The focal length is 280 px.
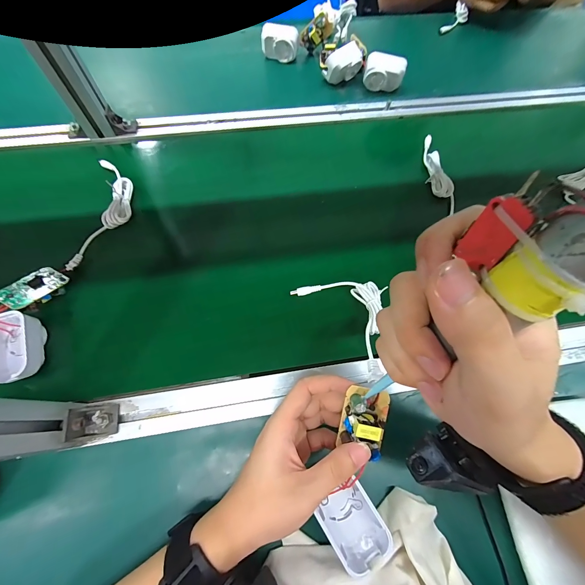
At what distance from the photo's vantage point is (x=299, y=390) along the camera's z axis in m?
0.238

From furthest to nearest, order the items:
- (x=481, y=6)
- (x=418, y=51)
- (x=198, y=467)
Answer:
(x=418, y=51) > (x=481, y=6) > (x=198, y=467)

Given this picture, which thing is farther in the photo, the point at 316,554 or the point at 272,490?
the point at 316,554

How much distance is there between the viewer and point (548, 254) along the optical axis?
89 millimetres

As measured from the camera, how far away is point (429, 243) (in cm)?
12.4

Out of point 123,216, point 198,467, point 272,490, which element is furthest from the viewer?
point 123,216

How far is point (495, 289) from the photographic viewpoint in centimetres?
10.7

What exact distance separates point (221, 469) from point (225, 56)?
767 millimetres

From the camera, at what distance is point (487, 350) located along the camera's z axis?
0.334 ft

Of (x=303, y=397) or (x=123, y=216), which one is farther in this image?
(x=123, y=216)

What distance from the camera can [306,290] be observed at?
1.135ft

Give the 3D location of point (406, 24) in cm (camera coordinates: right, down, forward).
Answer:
(28.9, -67.7, 70.7)

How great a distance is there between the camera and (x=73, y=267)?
35.1cm

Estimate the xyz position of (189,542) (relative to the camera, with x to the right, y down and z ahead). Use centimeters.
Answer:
(-7.6, 18.4, 20.6)

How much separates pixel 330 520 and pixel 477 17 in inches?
38.82

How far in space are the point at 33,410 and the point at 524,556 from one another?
0.438 m

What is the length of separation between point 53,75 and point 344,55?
0.447 m

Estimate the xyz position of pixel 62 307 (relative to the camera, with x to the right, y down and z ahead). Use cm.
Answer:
(-28.4, 1.9, 34.6)

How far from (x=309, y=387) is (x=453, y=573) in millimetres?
194

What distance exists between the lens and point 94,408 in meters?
0.284

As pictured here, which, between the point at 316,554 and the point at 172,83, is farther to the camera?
the point at 172,83

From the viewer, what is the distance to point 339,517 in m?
0.256

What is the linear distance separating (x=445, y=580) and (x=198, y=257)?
42.2 cm
